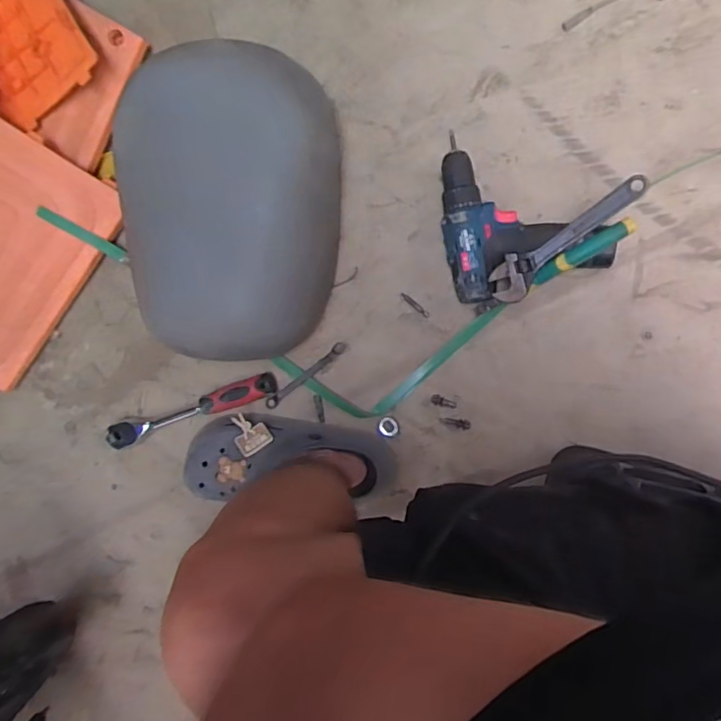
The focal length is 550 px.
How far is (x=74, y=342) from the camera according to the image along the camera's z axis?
0.757 meters

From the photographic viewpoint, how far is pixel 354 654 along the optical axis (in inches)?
8.56

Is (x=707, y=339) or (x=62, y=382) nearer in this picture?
(x=707, y=339)

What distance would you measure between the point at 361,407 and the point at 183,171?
1.163 ft

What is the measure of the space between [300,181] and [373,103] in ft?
0.516

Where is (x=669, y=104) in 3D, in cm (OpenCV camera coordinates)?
(37.1, -30.7, 66.4)

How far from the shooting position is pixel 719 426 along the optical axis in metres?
0.679

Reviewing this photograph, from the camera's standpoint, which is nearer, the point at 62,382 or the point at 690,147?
the point at 690,147

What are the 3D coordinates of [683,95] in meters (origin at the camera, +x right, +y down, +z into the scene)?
(0.386, -0.318, 0.661)

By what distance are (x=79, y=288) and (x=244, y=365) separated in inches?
9.64

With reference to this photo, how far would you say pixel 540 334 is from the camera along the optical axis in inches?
27.39

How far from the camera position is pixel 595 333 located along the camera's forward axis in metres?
0.689

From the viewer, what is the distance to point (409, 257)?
0.721 m

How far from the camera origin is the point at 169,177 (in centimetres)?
62.3

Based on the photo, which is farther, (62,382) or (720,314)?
(62,382)

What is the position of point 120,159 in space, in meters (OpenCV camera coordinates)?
(-0.284, -0.239, 0.654)

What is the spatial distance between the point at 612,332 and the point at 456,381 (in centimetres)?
20.1

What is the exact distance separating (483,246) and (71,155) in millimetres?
558

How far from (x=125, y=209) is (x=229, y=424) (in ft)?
0.978

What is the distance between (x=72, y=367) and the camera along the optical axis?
762 millimetres

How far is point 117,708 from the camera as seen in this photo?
789 mm
